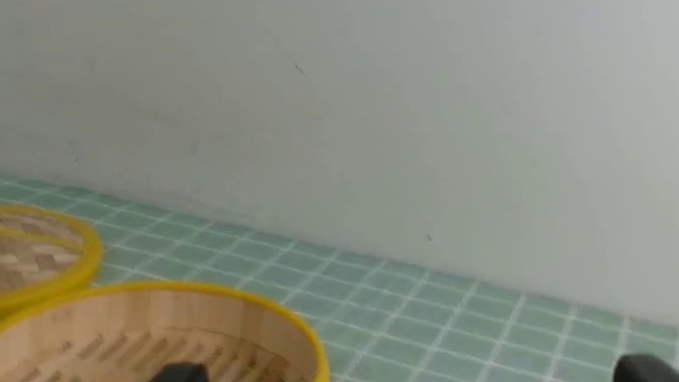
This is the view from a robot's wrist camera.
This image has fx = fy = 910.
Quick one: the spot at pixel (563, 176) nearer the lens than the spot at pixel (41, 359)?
no
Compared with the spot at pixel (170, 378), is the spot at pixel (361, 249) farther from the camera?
yes
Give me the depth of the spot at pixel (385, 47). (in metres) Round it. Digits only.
0.86
